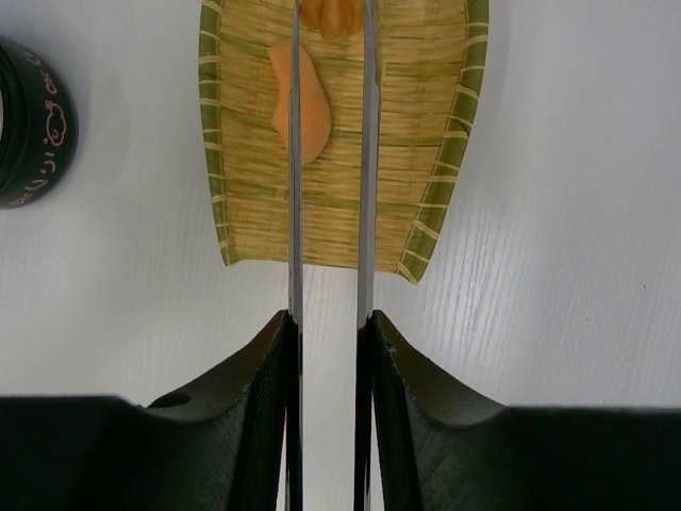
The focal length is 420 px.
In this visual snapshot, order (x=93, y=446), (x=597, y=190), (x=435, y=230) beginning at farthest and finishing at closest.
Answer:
(x=597, y=190), (x=435, y=230), (x=93, y=446)

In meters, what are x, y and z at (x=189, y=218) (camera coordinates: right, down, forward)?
(-0.106, -0.029, 0.294)

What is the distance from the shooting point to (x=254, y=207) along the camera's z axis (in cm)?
26.5

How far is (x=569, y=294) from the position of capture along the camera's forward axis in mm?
282

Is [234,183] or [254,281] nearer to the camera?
[234,183]

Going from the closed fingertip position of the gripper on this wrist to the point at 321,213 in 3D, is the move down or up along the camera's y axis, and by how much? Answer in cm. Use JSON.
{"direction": "up", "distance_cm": 4.9}

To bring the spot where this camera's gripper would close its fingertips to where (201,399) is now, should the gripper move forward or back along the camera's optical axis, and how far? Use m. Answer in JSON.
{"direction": "back", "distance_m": 0.076}

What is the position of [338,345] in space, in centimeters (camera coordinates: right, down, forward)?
(-0.1, 6.1, 29.7)

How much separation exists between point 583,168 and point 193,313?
0.286m

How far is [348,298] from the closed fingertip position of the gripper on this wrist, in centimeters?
14.4

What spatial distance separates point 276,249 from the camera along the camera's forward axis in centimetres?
26.6

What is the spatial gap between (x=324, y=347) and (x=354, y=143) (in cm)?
14.3

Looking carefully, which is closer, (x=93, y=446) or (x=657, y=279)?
(x=93, y=446)

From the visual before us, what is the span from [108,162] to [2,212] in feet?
0.299

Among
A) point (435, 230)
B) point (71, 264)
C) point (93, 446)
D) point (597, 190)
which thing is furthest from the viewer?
point (71, 264)

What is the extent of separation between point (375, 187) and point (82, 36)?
8.99 inches

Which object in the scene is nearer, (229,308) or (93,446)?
(93,446)

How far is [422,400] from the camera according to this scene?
7.3 centimetres

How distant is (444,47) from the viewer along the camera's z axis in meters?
0.249

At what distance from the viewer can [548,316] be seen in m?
0.285

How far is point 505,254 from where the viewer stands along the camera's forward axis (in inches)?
11.10

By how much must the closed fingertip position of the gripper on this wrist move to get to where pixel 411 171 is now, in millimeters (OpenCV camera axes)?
(48, -74, 110)

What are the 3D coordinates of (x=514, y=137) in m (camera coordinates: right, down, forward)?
(0.115, -0.080, 0.273)

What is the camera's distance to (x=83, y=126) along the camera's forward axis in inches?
11.49

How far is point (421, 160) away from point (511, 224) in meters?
0.078

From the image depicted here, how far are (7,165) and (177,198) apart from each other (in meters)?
0.096

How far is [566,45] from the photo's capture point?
264mm
